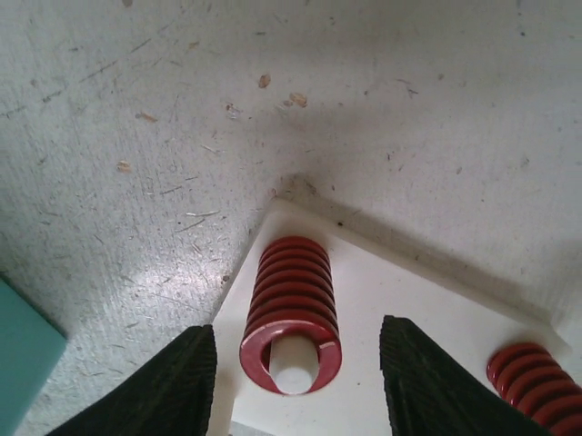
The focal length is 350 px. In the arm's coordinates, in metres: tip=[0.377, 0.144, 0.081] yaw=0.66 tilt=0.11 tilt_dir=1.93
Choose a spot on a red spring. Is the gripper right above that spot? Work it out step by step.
Red spring: at (289, 290)
Where the gripper would land: (291, 338)
Error right in the image ≈ -0.001 m
Error up in the image ≈ 0.006 m
Image right, in the arm's axes = (cos(yaw), sin(yaw)) = (cos(0.66), sin(0.66)) = (0.790, 0.613)
Image up, in the arm's axes = (-sin(yaw), cos(yaw)) = (-0.613, 0.790)
Move = error right × image right + error up × image up = -0.001 × (0.790, 0.613) + 0.006 × (-0.613, 0.790) = (-0.004, 0.004) m
Goal = tip + move = (0.377, 0.144) + (-0.004, 0.004) = (0.373, 0.148) m
Distance to move = √((-0.004)² + 0.004²) = 0.006 m
Lined up (within 0.02 m)? 0.006 < 0.02, so yes
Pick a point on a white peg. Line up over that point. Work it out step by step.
White peg: at (292, 373)
Where the gripper would land: (291, 338)
Error right in the image ≈ -0.001 m
Error up in the image ≈ -0.006 m
Image right, in the arm's axes = (cos(yaw), sin(yaw)) = (cos(0.66), sin(0.66)) = (0.790, 0.613)
Image up, in the arm's axes = (-sin(yaw), cos(yaw)) = (-0.613, 0.790)
Move = error right × image right + error up × image up = -0.001 × (0.790, 0.613) + (-0.006) × (-0.613, 0.790) = (0.003, -0.005) m
Goal = tip + move = (0.377, 0.144) + (0.003, -0.005) = (0.380, 0.139) m
Distance to move = √(0.003² + (-0.005)²) = 0.006 m
Already lined up (within 0.02 m)? 0.006 < 0.02, so yes
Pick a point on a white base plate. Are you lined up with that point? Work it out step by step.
White base plate: at (399, 290)
Where the gripper would land: (291, 338)
Error right in the image ≈ 0.048 m
Error up in the image ≈ -0.022 m (measured in the arm's xy plane; from this camera angle, the point appears above the landing spot)
Image right, in the arm's axes = (cos(yaw), sin(yaw)) = (cos(0.66), sin(0.66)) = (0.790, 0.613)
Image up, in the arm's axes = (-sin(yaw), cos(yaw)) = (-0.613, 0.790)
Move = error right × image right + error up × image up = 0.048 × (0.790, 0.613) + (-0.022) × (-0.613, 0.790) = (0.051, 0.012) m
Goal = tip + move = (0.377, 0.144) + (0.051, 0.012) = (0.428, 0.156) m
Distance to move = √(0.051² + 0.012²) = 0.052 m
Lined up (within 0.02 m)? 0.052 ≥ 0.02, so no
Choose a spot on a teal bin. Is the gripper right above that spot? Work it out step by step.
Teal bin: at (22, 346)
Where the gripper would land: (291, 338)
Error right in the image ≈ -0.123 m
Error up in the image ≈ -0.045 m
Image right, in the arm's axes = (cos(yaw), sin(yaw)) = (cos(0.66), sin(0.66)) = (0.790, 0.613)
Image up, in the arm's axes = (-sin(yaw), cos(yaw)) = (-0.613, 0.790)
Move = error right × image right + error up × image up = -0.123 × (0.790, 0.613) + (-0.045) × (-0.613, 0.790) = (-0.070, -0.111) m
Goal = tip + move = (0.377, 0.144) + (-0.070, -0.111) = (0.307, 0.033) m
Distance to move = √((-0.070)² + (-0.111)²) = 0.131 m
Lined up (within 0.02 m)? 0.131 ≥ 0.02, so no
